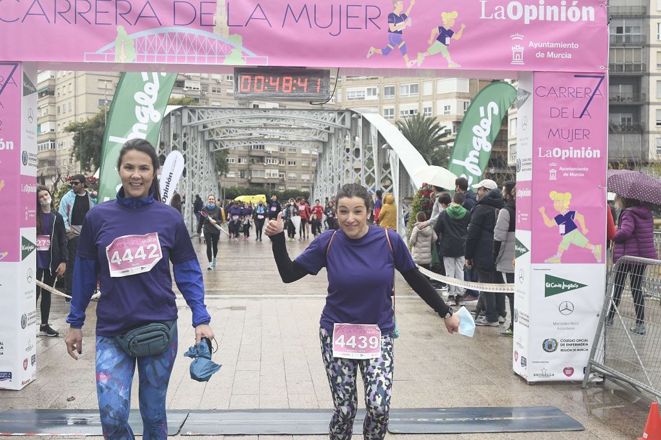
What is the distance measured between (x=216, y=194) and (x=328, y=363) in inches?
2180

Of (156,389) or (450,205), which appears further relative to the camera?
(450,205)

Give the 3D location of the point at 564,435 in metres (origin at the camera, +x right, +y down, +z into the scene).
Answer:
(1.72, 1.59, 5.09)

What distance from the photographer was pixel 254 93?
6.60 m

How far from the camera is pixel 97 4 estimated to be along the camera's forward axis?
20.5ft

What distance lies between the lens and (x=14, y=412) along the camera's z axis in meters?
5.48

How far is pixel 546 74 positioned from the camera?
6641mm

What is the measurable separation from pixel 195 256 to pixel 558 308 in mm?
4101

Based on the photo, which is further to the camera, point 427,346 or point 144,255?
point 427,346

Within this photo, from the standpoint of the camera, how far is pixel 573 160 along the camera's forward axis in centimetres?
663

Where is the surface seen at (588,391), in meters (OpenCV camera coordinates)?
(2.41, 1.60, 6.46)

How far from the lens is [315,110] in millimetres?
34125

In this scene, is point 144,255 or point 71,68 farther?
point 71,68

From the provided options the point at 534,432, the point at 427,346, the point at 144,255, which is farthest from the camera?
the point at 427,346

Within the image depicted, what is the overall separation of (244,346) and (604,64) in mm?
4931

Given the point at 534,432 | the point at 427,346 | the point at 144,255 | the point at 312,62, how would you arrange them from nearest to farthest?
the point at 144,255 → the point at 534,432 → the point at 312,62 → the point at 427,346

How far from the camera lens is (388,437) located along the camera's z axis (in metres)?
5.00

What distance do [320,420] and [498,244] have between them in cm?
466

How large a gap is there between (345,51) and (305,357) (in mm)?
3297

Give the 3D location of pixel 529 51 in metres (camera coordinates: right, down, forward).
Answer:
(1.90, -1.61, 6.61)

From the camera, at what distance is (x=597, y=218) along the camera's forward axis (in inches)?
262

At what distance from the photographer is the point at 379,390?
3.81m

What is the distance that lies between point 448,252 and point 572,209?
506 cm
